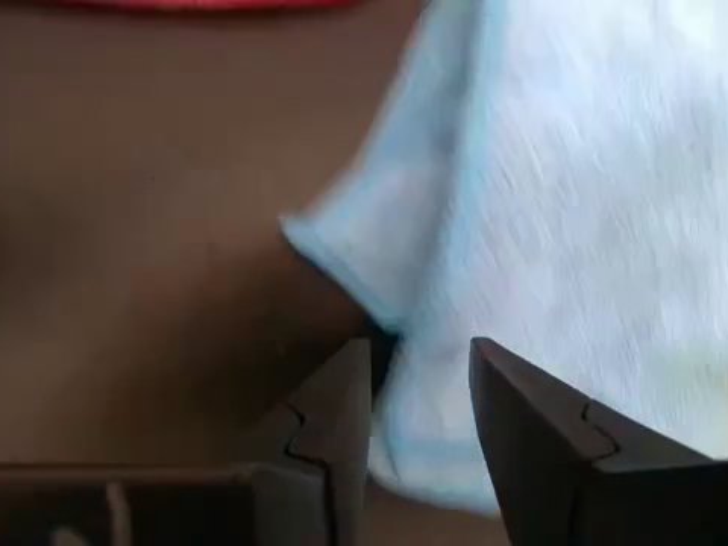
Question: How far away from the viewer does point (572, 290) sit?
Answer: Around 13.9 centimeters.

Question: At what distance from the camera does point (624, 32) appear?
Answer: Around 14.0 centimeters.

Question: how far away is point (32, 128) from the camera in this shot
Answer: Around 12.5 centimeters.

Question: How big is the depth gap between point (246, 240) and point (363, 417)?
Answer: Around 4.7 centimeters.

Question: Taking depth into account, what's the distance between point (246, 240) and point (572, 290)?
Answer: Around 9.3 centimeters.

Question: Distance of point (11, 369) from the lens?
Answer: Around 12.4 centimeters.

